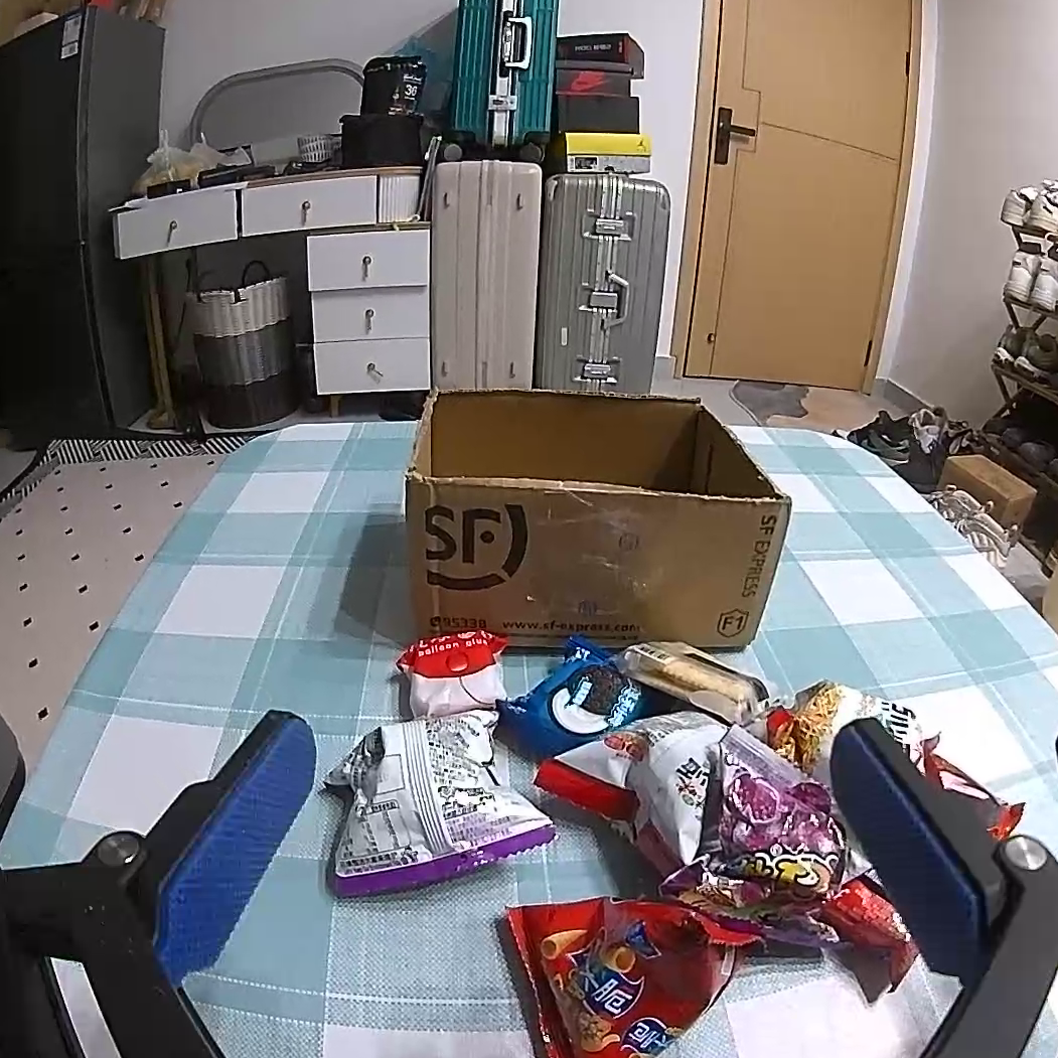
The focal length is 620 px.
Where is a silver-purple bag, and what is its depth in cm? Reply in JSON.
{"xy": [428, 813], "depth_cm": 21.6}
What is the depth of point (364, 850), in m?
0.214
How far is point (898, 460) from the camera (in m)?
1.728
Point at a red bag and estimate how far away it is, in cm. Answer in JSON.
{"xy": [619, 986], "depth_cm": 16.3}
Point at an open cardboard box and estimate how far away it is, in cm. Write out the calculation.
Position in the image: (594, 521)
Endpoints: (404, 515), (787, 524)
Apparent size = sqrt((787 - 404)^2 + (524 - 515)^2) = 383 px
Physical size ≈ 20.3 cm
Depth = focal length * physical size / apparent size = 620 * 20.3 / 383 = 32.9 cm
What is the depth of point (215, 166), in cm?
141.7
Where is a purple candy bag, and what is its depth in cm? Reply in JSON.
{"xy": [775, 834], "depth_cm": 20.3}
